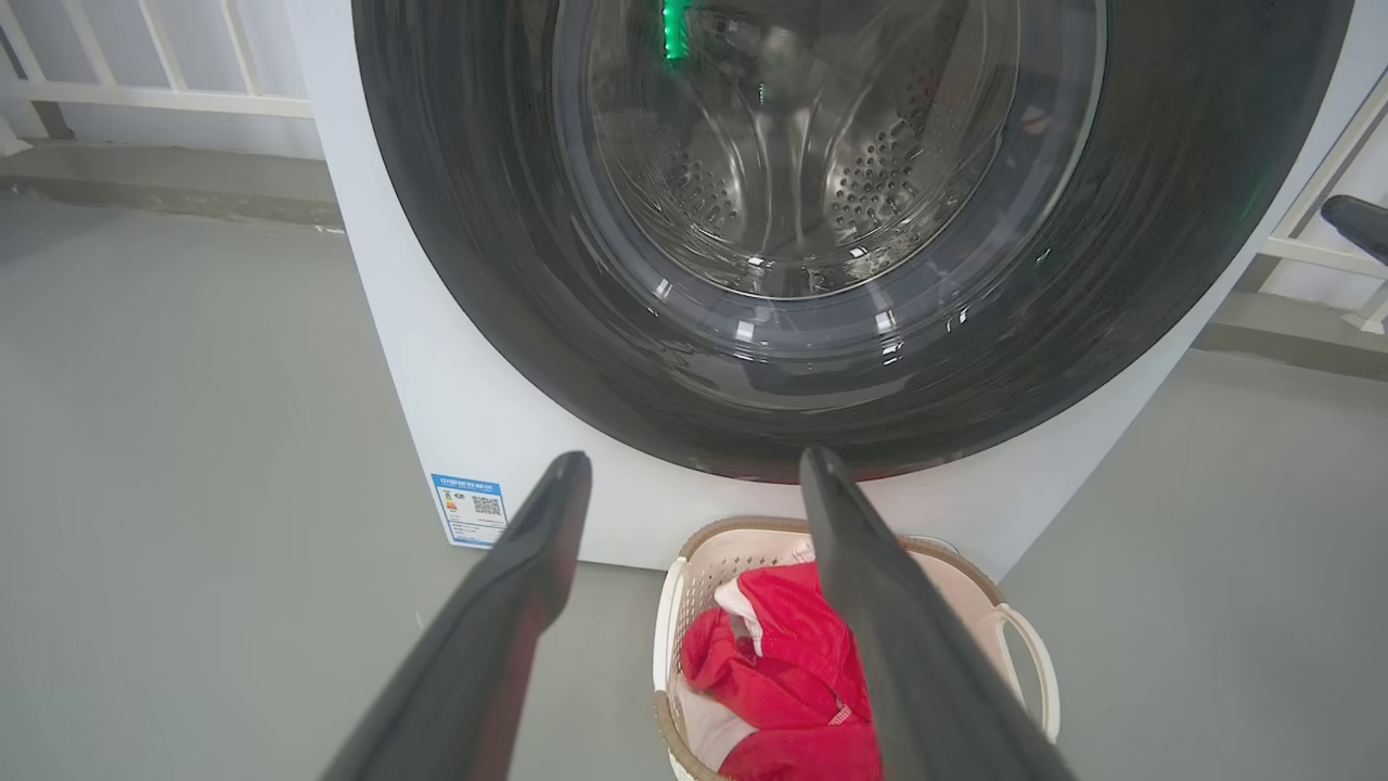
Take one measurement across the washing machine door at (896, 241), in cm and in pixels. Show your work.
True span ~ 49.3 cm
Edge pixels: (420, 241), (1243, 241)
Span in the image = 1243 - 420 = 823 px
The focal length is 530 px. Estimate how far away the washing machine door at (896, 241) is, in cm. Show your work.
Distance = focal length * true span / span in the image = 530 * 49.3 / 823 = 31.7 cm
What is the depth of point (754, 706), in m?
0.447
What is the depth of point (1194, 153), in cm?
26.8
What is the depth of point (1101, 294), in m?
0.320
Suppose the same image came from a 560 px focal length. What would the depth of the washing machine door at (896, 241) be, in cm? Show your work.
Distance = focal length * true span / span in the image = 560 * 49.3 / 823 = 33.5 cm
